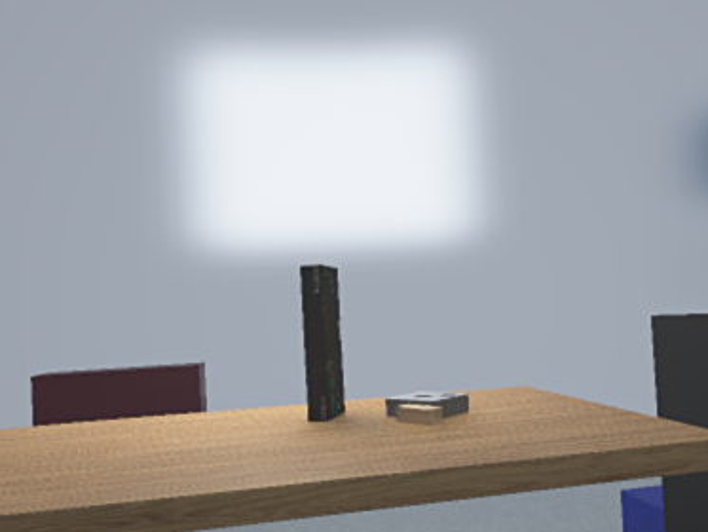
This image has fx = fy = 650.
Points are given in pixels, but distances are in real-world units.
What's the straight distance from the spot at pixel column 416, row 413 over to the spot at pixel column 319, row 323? 18.9 cm.
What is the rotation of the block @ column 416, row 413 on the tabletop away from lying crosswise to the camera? 53°.
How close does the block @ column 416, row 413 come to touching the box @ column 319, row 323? 10.1 cm.
